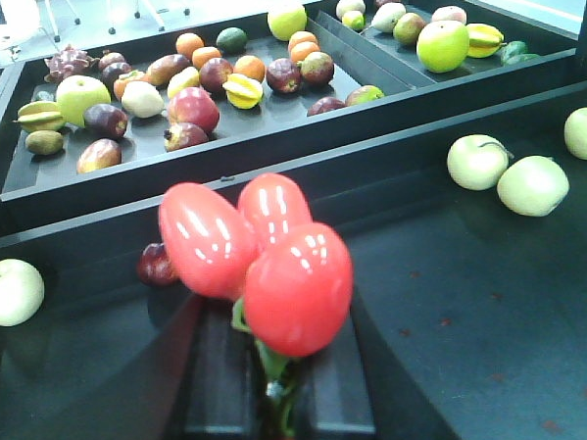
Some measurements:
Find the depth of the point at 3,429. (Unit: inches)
20.3 inches

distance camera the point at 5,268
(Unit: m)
0.614 meters

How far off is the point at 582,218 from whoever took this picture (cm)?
67.3 centimeters

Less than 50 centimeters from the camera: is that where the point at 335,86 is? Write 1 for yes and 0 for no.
0

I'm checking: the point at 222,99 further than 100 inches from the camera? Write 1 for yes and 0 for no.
0

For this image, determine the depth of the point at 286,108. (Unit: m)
1.039 meters

